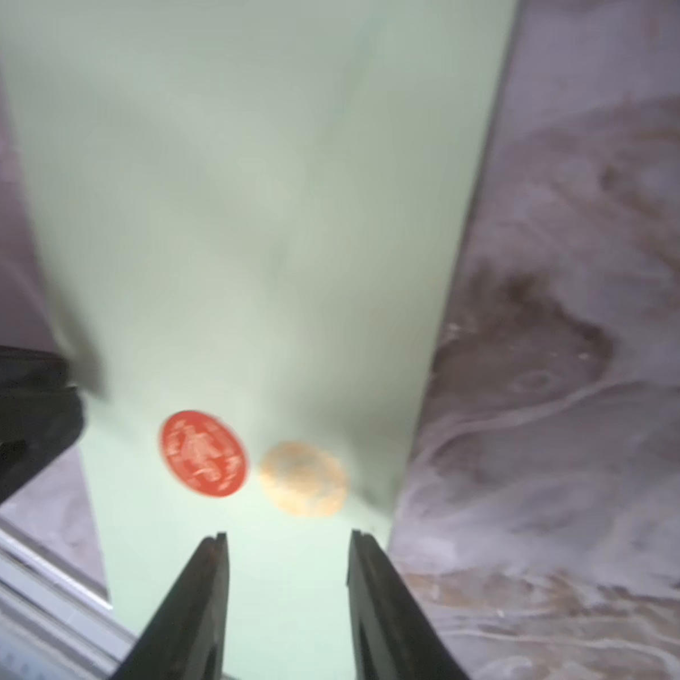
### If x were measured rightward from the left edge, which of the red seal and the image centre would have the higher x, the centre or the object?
the centre

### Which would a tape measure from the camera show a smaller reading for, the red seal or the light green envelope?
the light green envelope

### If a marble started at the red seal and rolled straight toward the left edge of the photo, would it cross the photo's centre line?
no

